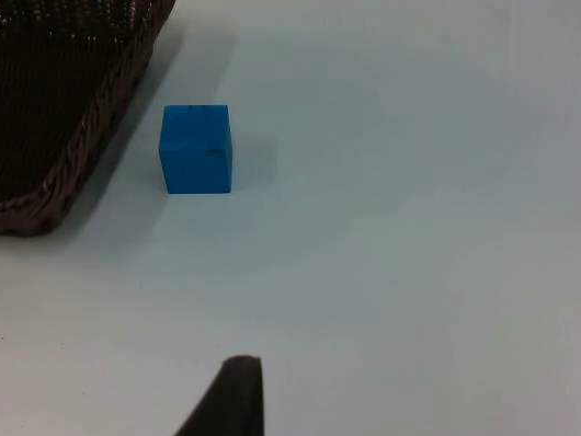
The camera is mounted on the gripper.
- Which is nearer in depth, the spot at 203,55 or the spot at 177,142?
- the spot at 177,142
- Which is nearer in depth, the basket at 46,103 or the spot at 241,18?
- the basket at 46,103
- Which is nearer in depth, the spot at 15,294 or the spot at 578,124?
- the spot at 15,294
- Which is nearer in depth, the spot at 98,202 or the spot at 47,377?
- the spot at 47,377
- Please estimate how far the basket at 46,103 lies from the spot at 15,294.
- 0.176 metres
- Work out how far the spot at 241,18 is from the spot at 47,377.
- 0.385 metres
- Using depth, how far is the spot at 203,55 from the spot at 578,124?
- 0.326 metres
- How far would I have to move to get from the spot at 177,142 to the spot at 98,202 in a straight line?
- 0.078 metres
